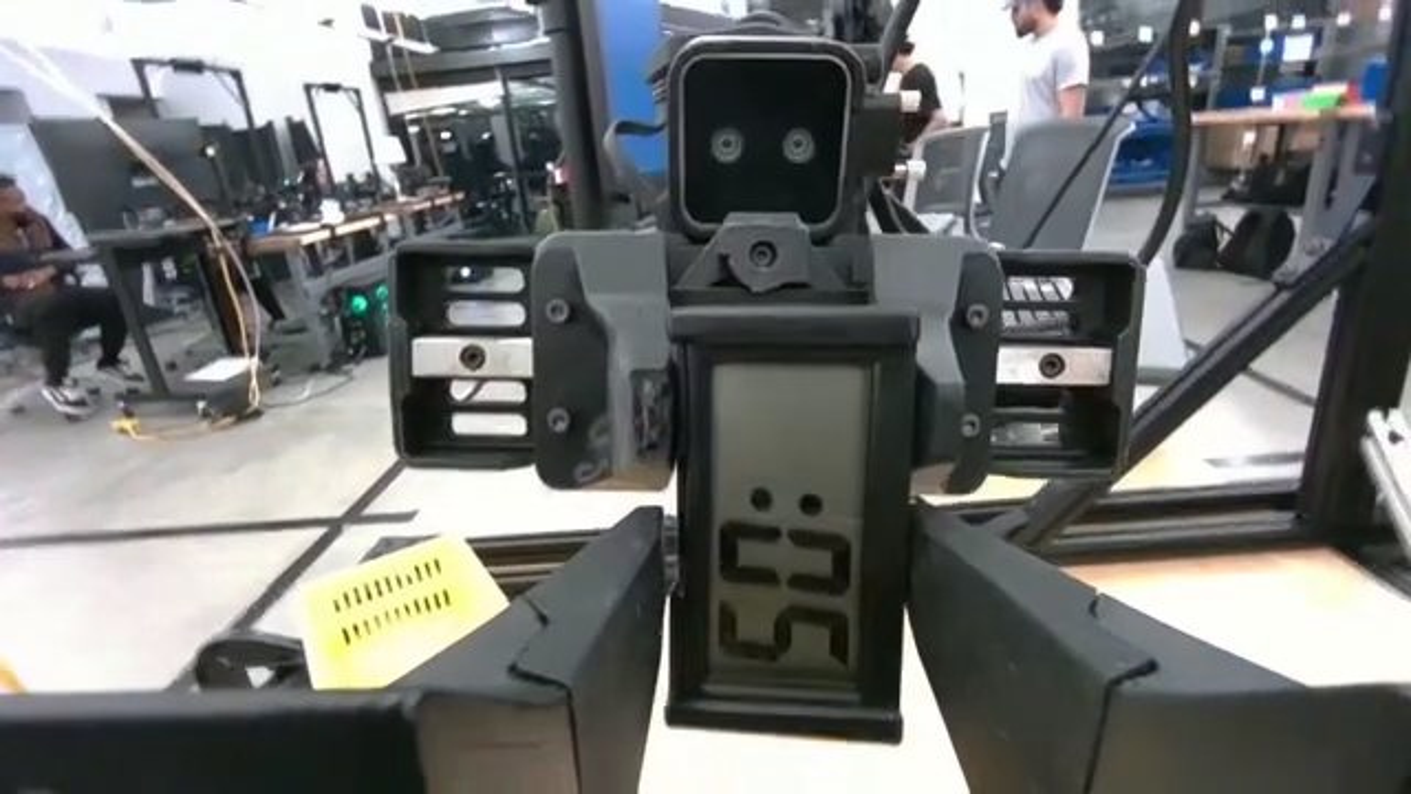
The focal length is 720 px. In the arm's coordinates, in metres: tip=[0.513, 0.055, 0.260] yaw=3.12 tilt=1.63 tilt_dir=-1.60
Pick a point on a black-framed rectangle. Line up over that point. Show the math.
Black-framed rectangle: pixel (783, 541)
Spot straight below the gripper: (777, 528)
Gap right in the image ≈ 0.001 m
Gap up in the image ≈ -0.007 m
Image right, in the arm's axes = (cos(yaw), sin(yaw)) = (cos(3.12), sin(3.12)) = (-1.000, 0.022)
Image up, in the arm's axes = (-sin(yaw), cos(yaw)) = (-0.022, -1.000)
Move = gap right · image right + gap up · image up = 0.001 · (-1.000, 0.022) + (-0.007) · (-0.022, -1.000) = (-0.001, 0.007) m
Goal = tip + move = (0.513, 0.055) + (-0.001, 0.007) = (0.512, 0.062) m
Distance to move = √((-0.001)² + 0.007²) = 0.007 m
Lined up already (within 0.02 m)? 0.007 < 0.02, so yes
